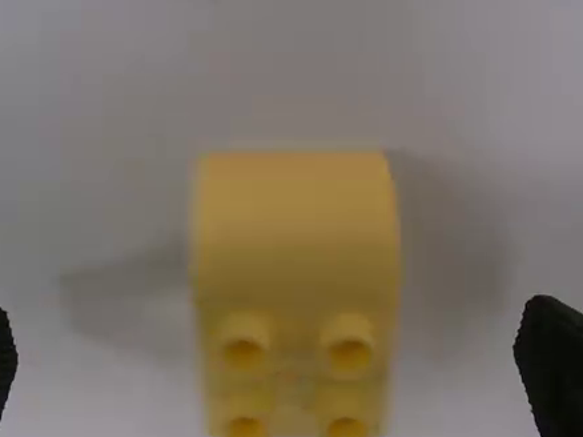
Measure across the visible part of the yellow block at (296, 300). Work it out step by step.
True span: about 3.0 cm
Endpoints: (194, 300), (397, 300)
Span in pixels = 397 - 194 = 203 px
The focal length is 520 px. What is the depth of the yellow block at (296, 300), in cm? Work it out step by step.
Depth = focal length * true span / span in pixels = 520 * 3.0 / 203 = 7.7 cm
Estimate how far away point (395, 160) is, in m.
0.09
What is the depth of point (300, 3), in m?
0.08
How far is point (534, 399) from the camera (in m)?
0.09
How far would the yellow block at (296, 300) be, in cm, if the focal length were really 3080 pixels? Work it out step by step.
Depth = focal length * true span / span in pixels = 3080 * 3.0 / 203 = 45.5 cm
